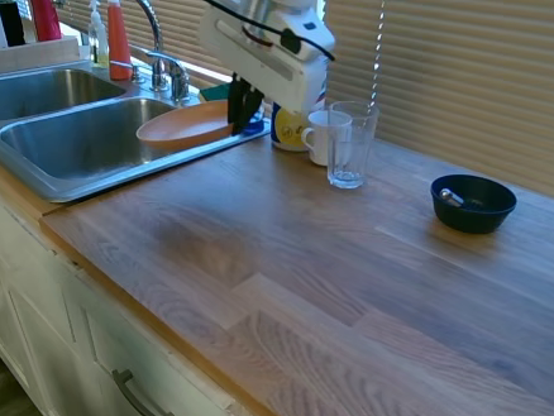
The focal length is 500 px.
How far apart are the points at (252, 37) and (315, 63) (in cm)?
8.9
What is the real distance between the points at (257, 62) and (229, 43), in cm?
5.3
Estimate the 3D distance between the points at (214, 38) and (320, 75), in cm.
16.8
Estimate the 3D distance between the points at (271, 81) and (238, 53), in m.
0.064
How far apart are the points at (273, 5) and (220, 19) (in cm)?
11.4
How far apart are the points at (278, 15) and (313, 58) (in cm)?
6.5
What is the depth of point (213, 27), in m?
0.691
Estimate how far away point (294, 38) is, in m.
0.598
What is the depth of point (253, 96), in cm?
70.2
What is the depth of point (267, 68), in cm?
65.9
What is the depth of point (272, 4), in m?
0.591
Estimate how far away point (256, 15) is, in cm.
60.7
